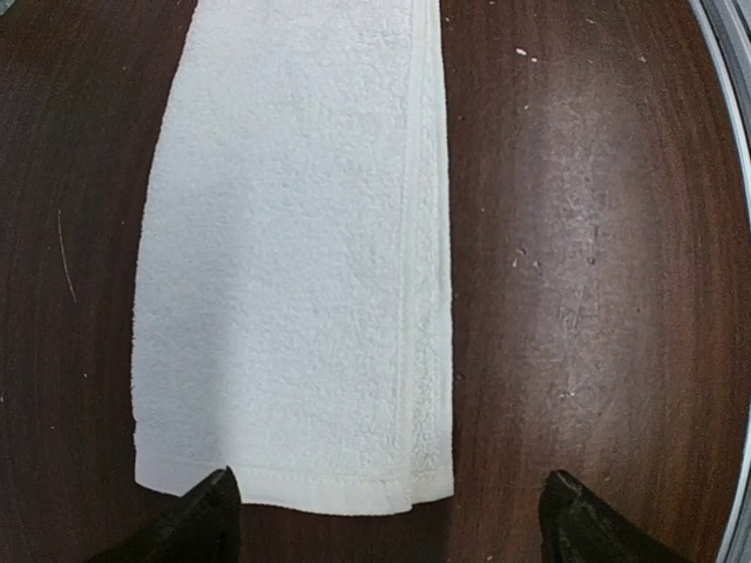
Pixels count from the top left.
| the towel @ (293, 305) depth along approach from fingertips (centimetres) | 6.9 |
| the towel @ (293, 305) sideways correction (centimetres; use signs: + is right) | -3.7 |
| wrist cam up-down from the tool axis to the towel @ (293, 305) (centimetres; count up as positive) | +2.2 |
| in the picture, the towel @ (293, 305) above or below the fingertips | above |
